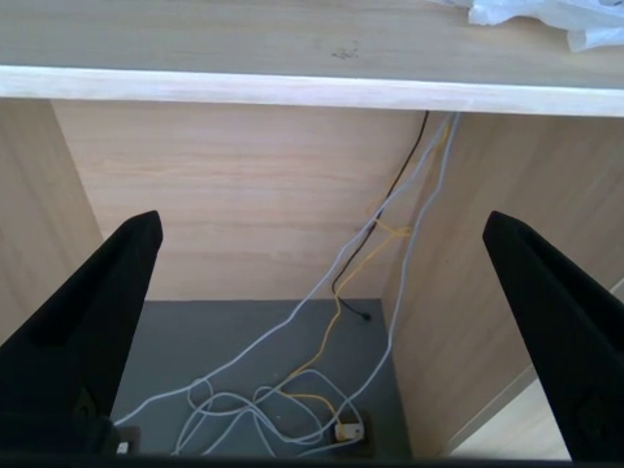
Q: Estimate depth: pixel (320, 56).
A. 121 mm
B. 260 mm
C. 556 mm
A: B
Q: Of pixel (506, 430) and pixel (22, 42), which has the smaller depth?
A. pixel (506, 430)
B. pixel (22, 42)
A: B
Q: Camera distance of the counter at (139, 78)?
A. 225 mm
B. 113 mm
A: A
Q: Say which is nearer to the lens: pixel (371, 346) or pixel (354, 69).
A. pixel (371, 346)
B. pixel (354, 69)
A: B
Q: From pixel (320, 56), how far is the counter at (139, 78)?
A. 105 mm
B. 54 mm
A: A
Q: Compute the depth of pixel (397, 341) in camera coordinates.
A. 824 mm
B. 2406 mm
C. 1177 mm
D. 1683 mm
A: C
